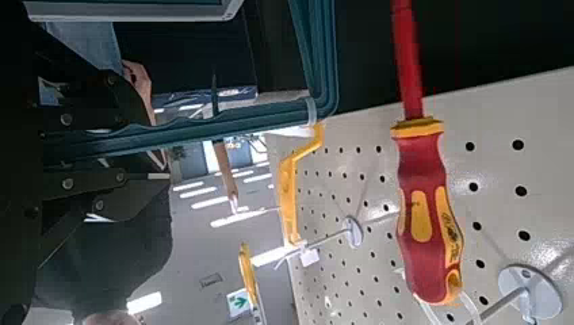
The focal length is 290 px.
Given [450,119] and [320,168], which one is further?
[320,168]

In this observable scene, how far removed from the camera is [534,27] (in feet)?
0.581

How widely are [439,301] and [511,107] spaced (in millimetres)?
122

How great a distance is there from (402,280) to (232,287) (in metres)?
3.702

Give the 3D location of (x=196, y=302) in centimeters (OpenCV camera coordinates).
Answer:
(-107.8, 160.8, 342.9)

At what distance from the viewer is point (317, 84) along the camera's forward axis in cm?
15.2

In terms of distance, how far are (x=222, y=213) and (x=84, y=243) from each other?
3423mm

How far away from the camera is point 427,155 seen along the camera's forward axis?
0.471 feet

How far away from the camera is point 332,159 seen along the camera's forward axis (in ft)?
1.148

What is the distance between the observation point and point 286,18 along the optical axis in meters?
0.412

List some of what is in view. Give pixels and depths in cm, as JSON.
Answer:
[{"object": "handle", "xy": [225, 168], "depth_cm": 44.8}]

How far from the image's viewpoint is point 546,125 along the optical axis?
0.163 meters

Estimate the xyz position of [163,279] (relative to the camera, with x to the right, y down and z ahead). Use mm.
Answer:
(-1528, 1385, 3552)

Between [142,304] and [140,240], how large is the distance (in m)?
2.867

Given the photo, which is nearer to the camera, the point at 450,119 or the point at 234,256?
the point at 450,119

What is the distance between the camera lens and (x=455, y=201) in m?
0.220

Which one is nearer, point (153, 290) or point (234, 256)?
point (153, 290)

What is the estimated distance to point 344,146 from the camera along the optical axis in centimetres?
32.5
